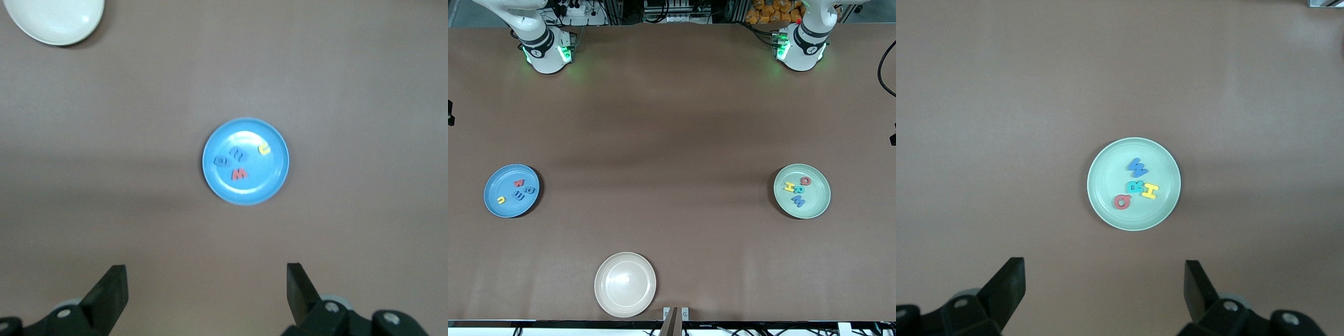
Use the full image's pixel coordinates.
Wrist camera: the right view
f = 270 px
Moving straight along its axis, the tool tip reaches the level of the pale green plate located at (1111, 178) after 0.427 meters.
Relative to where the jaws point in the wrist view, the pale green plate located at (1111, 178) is 0.009 meters up.
